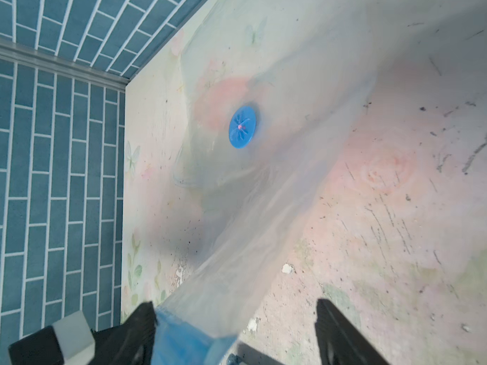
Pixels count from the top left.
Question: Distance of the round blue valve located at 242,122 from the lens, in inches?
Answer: 13.2 inches

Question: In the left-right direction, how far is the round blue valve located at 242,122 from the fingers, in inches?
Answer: right 0.7 inches

